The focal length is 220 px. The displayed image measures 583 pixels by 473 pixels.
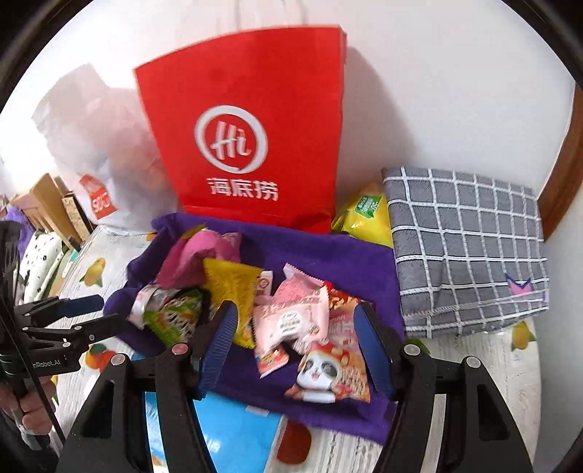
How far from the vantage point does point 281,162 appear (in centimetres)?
22.4

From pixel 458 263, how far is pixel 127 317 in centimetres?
44.1

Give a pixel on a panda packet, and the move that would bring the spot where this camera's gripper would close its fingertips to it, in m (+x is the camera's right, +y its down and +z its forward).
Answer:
(327, 370), offset (0.025, 0.065, 0.035)

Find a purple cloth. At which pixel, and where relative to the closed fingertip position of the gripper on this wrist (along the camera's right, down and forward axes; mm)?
(327, 251), offset (38, -32, 152)

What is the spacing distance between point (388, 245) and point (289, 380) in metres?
0.20

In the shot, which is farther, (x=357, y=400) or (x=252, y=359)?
(x=252, y=359)

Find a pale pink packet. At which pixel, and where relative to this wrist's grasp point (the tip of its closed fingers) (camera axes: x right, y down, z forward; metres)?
(291,316), offset (-0.006, 0.026, 0.069)

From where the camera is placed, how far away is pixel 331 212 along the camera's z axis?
281 millimetres

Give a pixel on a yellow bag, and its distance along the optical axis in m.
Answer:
(365, 215), 0.286 m

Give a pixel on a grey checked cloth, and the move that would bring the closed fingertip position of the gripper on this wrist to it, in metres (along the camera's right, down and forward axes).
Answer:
(462,246), offset (0.226, -0.038, 0.117)

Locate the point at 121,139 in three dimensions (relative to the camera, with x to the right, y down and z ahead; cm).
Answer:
(-24.8, -15.5, 21.8)

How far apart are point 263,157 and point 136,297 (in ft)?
0.79

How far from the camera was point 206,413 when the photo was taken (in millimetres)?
130

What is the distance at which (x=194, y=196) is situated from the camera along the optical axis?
0.29 meters

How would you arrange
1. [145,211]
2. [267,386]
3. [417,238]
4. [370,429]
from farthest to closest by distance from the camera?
[145,211] > [417,238] > [267,386] > [370,429]

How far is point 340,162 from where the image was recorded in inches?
12.90

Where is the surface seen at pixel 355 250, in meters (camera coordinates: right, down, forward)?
(0.073, 0.004, 0.271)

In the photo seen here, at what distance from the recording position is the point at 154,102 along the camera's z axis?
17.7cm

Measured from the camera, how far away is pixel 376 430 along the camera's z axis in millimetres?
136

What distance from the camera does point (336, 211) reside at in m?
0.33

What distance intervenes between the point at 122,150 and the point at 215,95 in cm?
17.5

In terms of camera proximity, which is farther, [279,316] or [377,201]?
[377,201]
